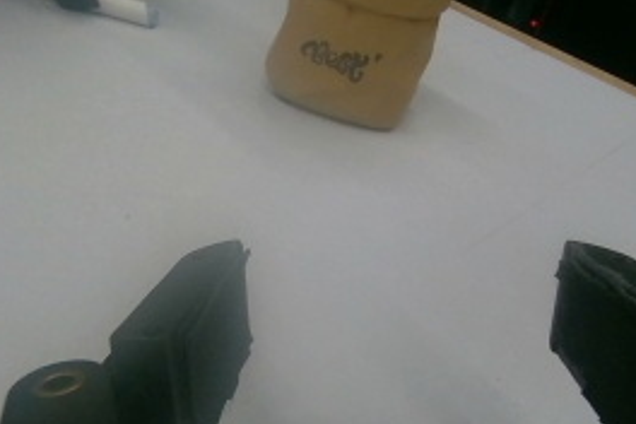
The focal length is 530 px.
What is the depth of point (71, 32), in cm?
28.3
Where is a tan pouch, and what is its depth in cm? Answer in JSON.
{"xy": [357, 46], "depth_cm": 24.5}
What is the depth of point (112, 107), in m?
0.24
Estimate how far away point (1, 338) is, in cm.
14.1
